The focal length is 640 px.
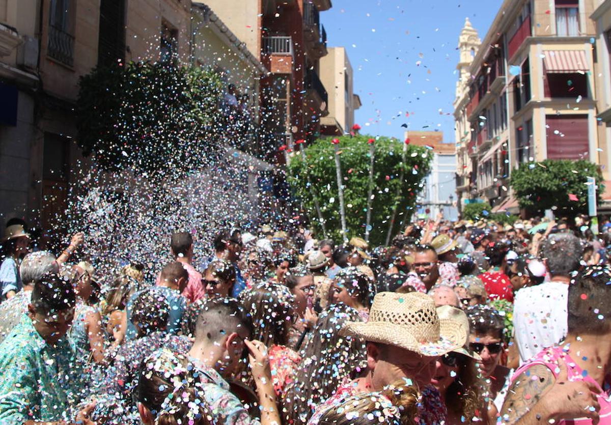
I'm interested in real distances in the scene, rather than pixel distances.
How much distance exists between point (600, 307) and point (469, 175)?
48.5 metres

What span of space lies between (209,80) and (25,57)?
10.1ft

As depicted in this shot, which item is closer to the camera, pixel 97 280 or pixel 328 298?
pixel 328 298

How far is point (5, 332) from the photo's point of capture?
3.46 meters

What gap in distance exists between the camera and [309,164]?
51.3 feet

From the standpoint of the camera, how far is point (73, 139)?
11094 mm

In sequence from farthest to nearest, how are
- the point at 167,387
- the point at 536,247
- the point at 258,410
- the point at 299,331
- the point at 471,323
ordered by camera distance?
the point at 536,247 → the point at 299,331 → the point at 471,323 → the point at 258,410 → the point at 167,387

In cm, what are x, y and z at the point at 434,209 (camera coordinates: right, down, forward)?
(1194, -28, 5888)

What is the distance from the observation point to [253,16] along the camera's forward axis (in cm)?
2166

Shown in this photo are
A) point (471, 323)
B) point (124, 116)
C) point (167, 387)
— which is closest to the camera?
point (167, 387)

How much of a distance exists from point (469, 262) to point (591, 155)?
23.0 m

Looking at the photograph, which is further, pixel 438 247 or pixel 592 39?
pixel 592 39

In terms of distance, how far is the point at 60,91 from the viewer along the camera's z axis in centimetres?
1078

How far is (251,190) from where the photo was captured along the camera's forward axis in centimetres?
1859

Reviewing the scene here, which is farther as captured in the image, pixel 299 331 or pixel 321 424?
pixel 299 331

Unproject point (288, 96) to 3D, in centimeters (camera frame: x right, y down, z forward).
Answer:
(-59, -401, 2211)

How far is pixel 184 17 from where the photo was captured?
15.9 metres

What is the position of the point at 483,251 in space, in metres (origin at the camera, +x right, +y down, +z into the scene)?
(2.36, 0.51, 8.43)

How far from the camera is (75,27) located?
11211 millimetres

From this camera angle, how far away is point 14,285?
5.99m

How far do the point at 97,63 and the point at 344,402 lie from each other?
1138 centimetres

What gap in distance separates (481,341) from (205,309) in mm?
1421

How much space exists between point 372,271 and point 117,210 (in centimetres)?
640
